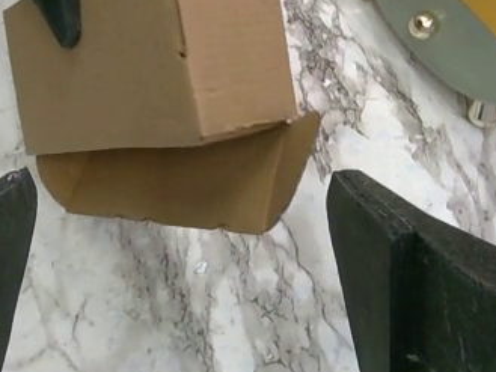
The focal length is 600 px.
Operator: Along the approach direction, how far must the gripper still advance to reach the paper box near (166, 121)?
Robot: Approx. 6.5 cm.
